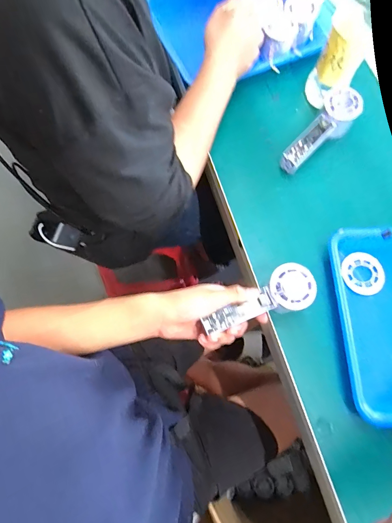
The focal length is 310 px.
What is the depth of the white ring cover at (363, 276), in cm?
44.9
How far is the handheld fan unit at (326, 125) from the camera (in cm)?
50.2
